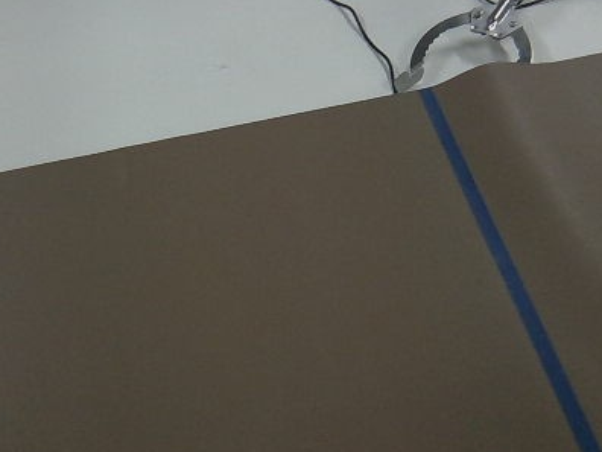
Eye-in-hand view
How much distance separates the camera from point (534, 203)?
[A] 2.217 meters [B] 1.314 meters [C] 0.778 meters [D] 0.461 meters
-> D
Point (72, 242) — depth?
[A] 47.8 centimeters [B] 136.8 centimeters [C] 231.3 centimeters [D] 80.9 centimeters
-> A
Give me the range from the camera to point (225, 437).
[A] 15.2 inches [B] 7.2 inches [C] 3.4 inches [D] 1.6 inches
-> A
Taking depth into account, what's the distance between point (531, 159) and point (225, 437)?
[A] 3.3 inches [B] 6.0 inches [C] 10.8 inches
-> C
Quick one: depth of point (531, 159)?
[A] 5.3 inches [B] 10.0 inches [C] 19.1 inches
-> C
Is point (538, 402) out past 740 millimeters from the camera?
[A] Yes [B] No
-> B
